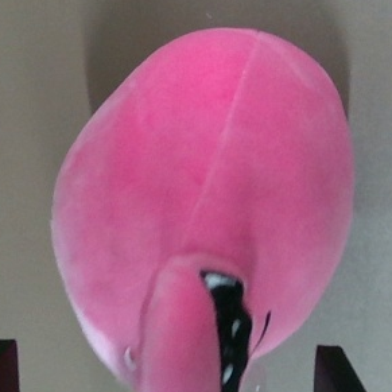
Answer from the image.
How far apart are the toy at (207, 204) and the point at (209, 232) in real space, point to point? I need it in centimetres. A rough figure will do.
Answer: Estimated: 1 cm.
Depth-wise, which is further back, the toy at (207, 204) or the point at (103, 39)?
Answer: The point at (103, 39) is further away.
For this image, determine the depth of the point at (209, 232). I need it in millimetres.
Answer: About 173 mm from the camera.
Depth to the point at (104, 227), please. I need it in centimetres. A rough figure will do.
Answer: Roughly 20 cm from the viewpoint.
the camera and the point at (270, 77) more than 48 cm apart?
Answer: No
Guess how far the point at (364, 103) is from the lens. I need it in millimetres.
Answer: The depth is 275 mm.
